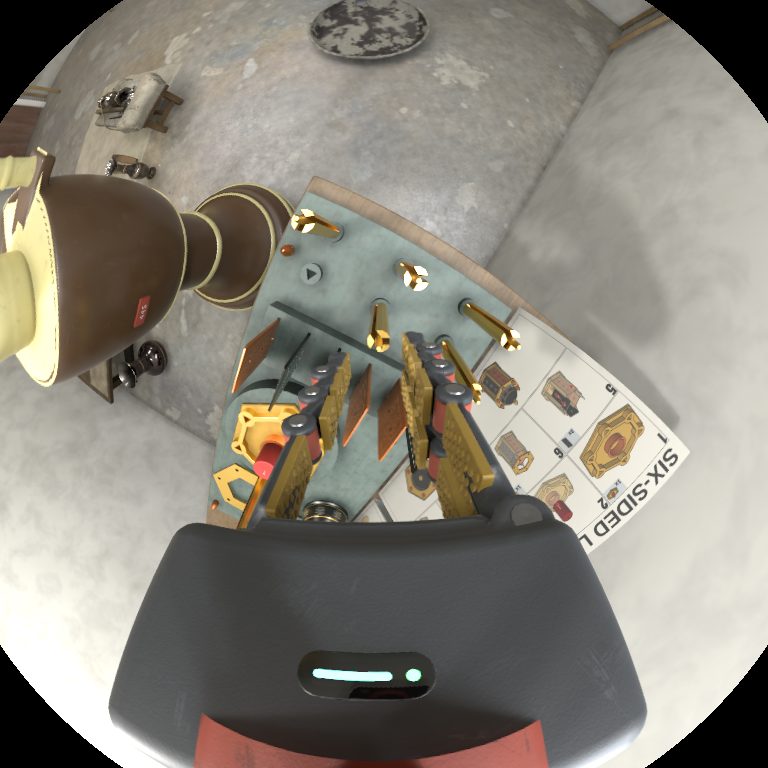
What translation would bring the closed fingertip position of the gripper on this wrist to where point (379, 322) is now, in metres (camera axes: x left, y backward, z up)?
(-0.001, -0.082, 0.052)

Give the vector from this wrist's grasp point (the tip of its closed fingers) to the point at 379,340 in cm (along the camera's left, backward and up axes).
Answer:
(-0.1, -5.4, 3.1)

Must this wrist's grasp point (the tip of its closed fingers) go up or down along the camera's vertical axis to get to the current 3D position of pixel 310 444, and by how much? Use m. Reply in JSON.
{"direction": "down", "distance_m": 0.029}

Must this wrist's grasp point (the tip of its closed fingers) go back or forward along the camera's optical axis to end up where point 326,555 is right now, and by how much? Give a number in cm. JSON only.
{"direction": "back", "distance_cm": 12.6}

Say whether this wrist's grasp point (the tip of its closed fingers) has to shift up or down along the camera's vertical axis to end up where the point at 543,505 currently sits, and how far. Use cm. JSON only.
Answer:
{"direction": "down", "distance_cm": 3.2}

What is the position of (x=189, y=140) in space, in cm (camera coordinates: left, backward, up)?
(93.8, -74.0, 117.4)

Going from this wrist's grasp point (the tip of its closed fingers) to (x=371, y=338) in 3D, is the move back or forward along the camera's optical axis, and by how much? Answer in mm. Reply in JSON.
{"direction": "forward", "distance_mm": 60}

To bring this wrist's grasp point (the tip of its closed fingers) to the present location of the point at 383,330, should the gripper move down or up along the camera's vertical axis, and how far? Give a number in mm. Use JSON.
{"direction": "up", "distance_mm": 40}

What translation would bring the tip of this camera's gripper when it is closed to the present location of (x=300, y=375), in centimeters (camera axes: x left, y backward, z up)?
(10.8, -19.8, 0.7)

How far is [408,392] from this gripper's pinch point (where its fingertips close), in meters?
0.023

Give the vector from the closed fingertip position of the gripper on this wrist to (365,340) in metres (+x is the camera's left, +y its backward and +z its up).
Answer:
(0.020, -0.208, 0.055)

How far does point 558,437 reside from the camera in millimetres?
294

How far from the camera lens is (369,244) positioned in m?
0.319

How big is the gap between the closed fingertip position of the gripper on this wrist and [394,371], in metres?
0.198

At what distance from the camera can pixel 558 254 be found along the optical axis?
24.22 inches

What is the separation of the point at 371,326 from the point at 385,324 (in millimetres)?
13

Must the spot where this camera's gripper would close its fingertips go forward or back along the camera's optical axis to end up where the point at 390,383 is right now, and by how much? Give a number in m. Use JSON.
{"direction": "forward", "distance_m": 0.205}

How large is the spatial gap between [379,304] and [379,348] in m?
0.136

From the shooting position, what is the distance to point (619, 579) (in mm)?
197
